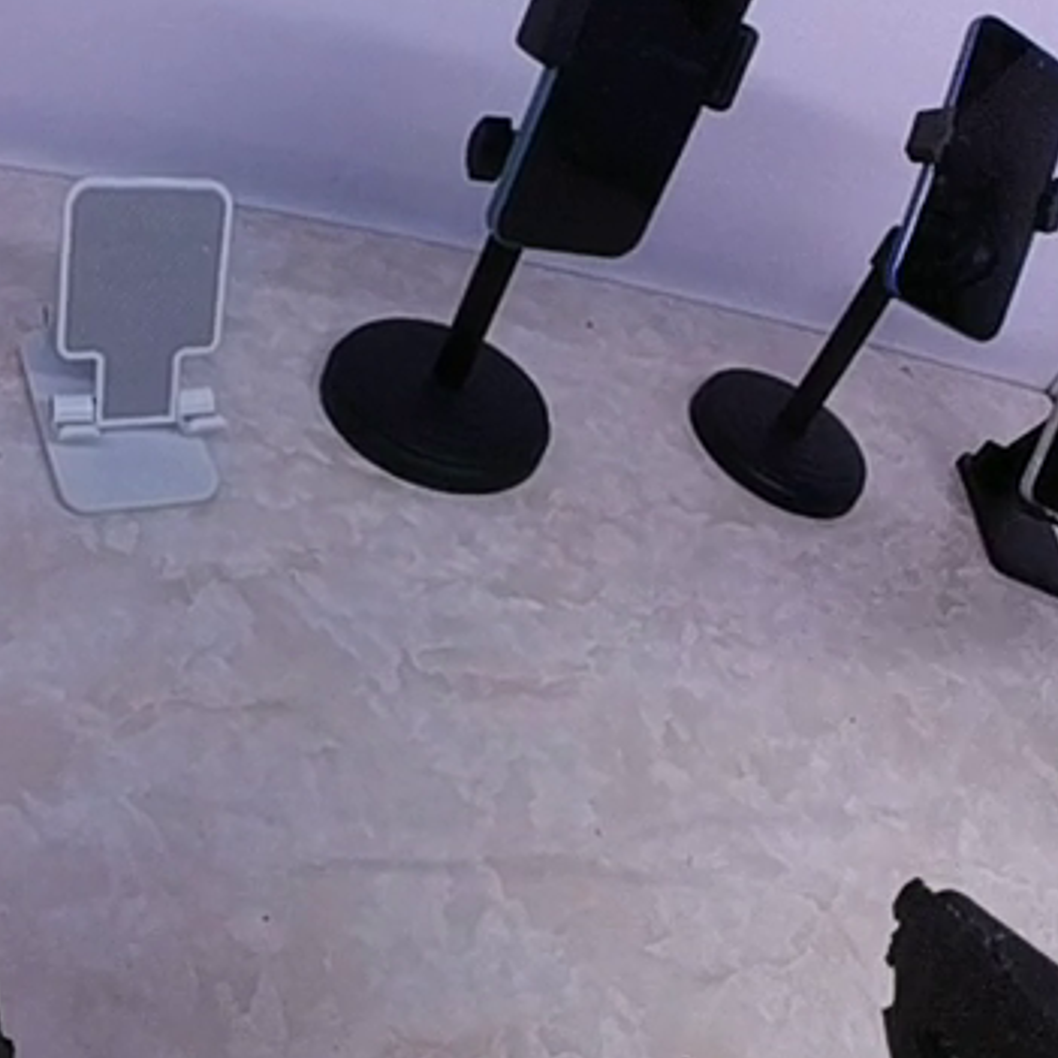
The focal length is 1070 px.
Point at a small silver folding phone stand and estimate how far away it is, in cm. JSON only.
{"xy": [143, 242], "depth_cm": 37.6}
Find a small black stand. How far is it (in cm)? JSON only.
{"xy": [1020, 544], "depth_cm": 60.2}
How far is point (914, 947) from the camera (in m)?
0.09
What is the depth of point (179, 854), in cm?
30.3
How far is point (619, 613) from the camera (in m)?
0.45
